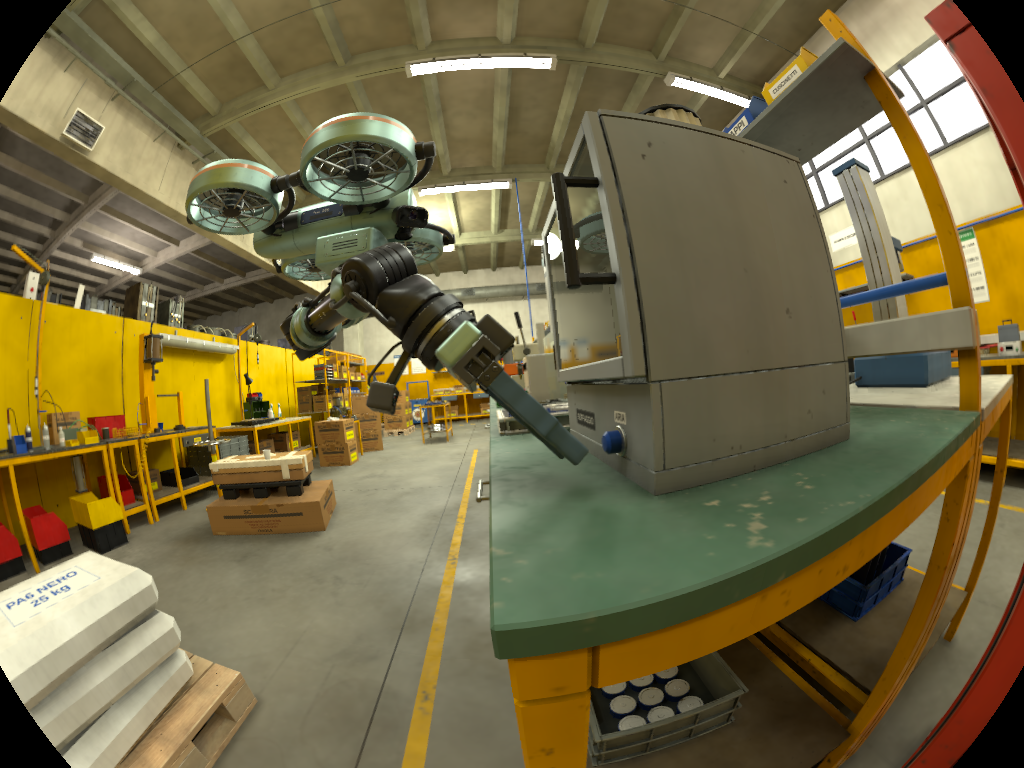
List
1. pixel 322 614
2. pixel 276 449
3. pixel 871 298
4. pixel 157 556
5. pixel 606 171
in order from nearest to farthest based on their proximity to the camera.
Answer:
pixel 606 171 < pixel 871 298 < pixel 322 614 < pixel 157 556 < pixel 276 449

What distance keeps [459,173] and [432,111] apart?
161.1 centimetres

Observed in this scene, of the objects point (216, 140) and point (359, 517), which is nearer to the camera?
point (359, 517)

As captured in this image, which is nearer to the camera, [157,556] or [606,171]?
[606,171]

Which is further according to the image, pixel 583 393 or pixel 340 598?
pixel 340 598

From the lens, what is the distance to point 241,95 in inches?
87.35

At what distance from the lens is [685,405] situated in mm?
255

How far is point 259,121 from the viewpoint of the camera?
2.777 metres

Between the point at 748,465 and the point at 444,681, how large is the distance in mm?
1173

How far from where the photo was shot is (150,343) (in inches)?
84.75

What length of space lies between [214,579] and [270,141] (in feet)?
16.891

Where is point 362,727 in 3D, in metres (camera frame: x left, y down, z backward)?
(0.436, 1.002, -0.607)

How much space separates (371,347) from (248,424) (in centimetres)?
683.3

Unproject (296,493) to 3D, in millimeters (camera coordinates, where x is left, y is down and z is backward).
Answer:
(1668, 848, -2285)

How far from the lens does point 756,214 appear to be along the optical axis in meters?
0.262

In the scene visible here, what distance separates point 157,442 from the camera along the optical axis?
8.443ft

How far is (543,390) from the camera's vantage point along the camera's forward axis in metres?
1.270

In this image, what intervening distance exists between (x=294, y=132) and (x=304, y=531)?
482.4 centimetres

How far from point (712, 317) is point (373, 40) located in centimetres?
427.2

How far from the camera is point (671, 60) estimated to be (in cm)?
255.0

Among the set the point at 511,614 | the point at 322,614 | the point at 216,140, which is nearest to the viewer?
the point at 511,614

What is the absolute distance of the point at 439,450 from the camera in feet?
18.164

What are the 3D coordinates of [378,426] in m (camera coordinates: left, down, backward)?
(2.356, 0.750, -5.884)
